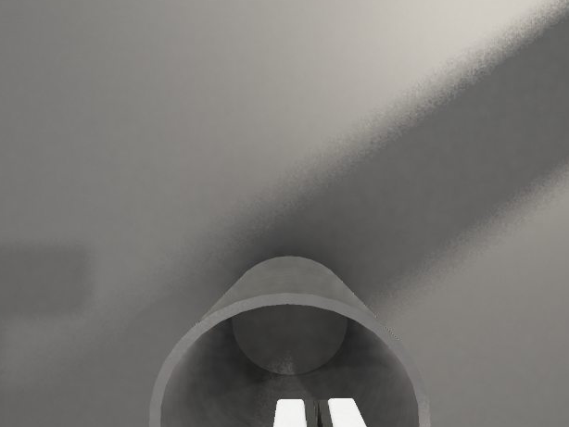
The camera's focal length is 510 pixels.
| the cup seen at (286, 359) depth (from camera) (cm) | 21.0 |
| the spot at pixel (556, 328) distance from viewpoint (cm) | 21.1 |
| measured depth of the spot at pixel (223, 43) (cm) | 19.1 |
